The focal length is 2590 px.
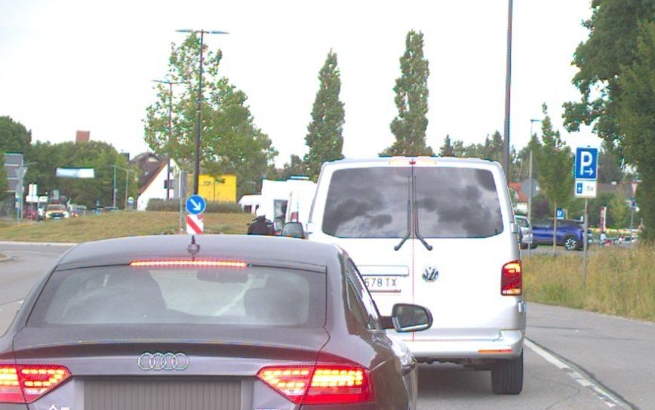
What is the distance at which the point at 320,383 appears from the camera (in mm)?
9706

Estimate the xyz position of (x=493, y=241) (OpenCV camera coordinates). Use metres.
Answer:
(1.33, 0.29, 20.64)

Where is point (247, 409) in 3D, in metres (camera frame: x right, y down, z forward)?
(-0.30, 0.77, 9.75)

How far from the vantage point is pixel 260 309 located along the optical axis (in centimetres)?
1008

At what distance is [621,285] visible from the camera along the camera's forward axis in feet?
153

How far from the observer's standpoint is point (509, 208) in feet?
68.2

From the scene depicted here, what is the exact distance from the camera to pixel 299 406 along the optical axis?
9.62 meters

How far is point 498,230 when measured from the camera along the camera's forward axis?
817 inches

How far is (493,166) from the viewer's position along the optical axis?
20817 millimetres

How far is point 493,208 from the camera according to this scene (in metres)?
20.8

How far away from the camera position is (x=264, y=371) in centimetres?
969
